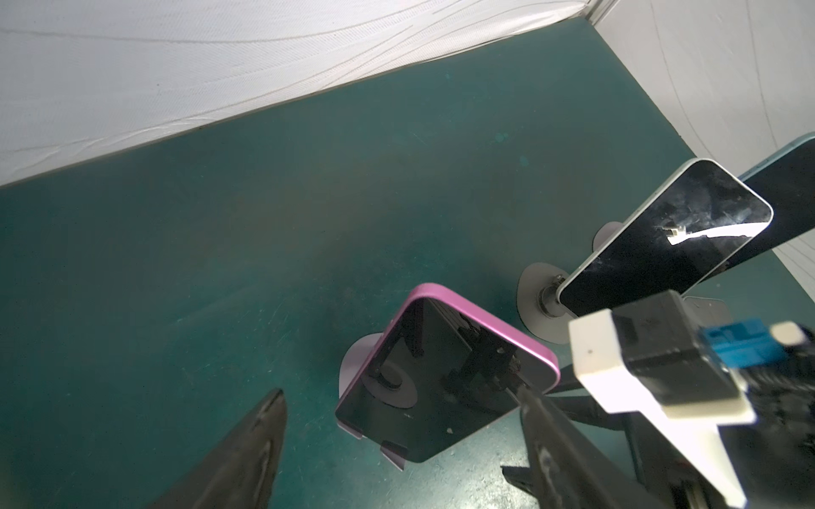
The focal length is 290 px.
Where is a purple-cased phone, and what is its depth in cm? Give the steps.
Location: (448, 364)
Opposite edges: (376, 343), (494, 420)
Size in pixels = sqrt((494 - 376)^2 + (420 - 343)^2) = 141 px
Physical size ≈ 6.8 cm
Distance = focal length * physical size / size in pixels = 290 * 6.8 / 141 = 14.0 cm
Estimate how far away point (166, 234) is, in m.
0.258
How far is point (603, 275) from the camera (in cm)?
23.5
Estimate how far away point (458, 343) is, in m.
0.121
